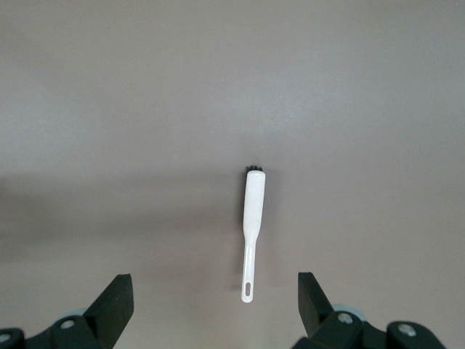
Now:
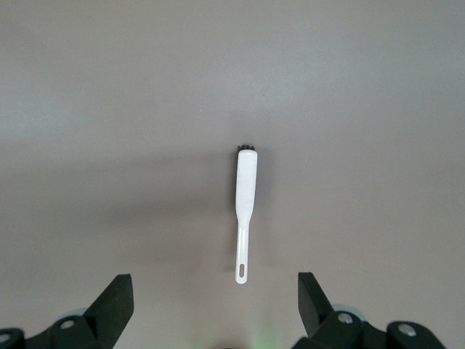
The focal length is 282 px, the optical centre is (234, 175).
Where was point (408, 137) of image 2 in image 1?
[411, 161]
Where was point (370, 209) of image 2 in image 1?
[375, 230]
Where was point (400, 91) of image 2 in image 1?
[402, 117]
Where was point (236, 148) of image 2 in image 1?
[244, 169]
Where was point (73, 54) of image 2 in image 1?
[94, 77]
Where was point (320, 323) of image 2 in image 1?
on the gripper
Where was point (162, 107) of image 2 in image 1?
[175, 128]
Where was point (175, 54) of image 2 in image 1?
[189, 79]
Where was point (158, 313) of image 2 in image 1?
[162, 331]
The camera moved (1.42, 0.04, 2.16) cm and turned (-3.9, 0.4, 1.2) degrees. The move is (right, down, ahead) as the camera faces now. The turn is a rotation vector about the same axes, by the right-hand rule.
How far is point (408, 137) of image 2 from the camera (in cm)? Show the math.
Match in image 1: (411, 161)
Lens distortion: small
Without the rotation = (411, 161) rotated by (3.9, -0.4, -1.2) degrees = (409, 138)
Disparity in x = 409 − 408 = 1 px, too small to triangulate
Estimated depth ≈ 60.7 cm
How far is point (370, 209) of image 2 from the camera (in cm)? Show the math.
Match in image 1: (375, 230)
Lens distortion: small
Without the rotation = (375, 230) rotated by (3.9, -0.4, -1.2) degrees = (372, 207)
Disparity in x = 372 − 370 = 2 px, too small to triangulate
Estimated depth ≈ 64.1 cm
